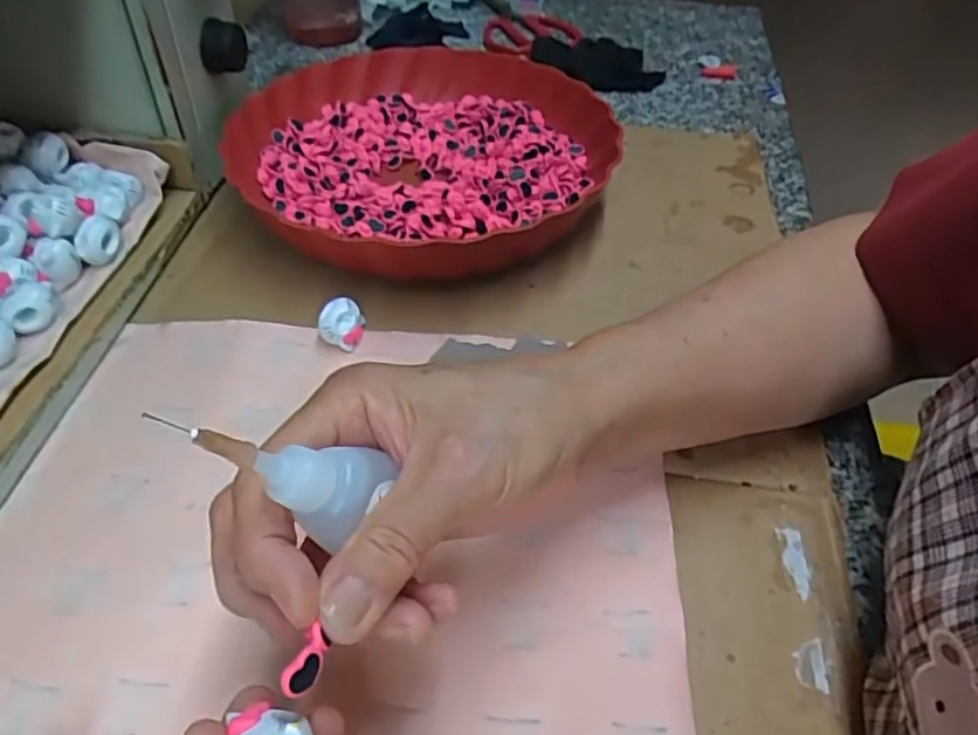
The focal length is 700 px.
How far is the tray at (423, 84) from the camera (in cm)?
45.6
